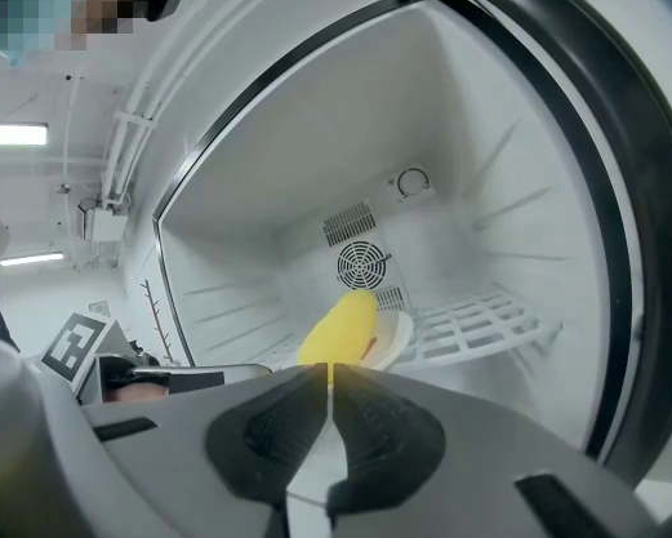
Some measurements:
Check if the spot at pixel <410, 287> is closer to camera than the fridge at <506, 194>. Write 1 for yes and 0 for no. 0
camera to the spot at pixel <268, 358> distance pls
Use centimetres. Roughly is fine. 27 centimetres
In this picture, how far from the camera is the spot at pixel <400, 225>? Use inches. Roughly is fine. 11 inches
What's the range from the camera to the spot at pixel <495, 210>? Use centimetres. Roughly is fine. 15 centimetres
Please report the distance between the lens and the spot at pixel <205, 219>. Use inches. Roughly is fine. 10 inches
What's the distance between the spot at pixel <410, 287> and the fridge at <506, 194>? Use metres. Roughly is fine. 0.19 metres
